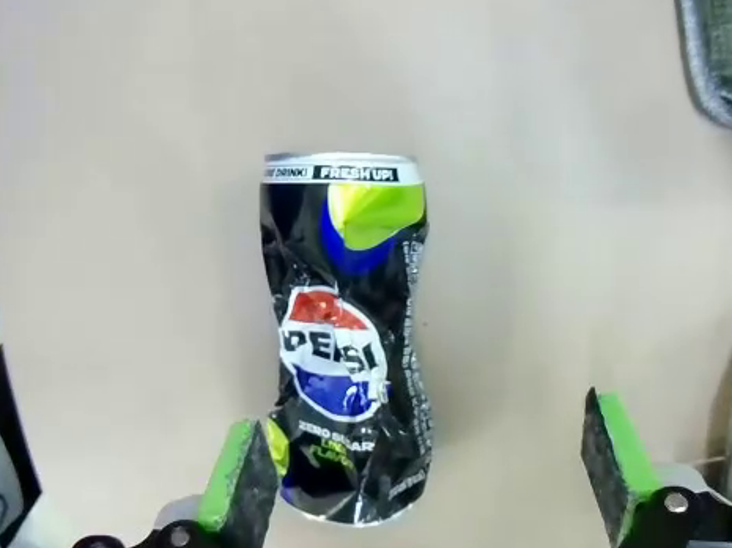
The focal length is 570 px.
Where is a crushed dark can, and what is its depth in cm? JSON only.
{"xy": [343, 214], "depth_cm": 17.3}
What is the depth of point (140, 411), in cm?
24.9
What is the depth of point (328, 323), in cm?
18.5
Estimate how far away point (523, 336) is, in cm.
23.0
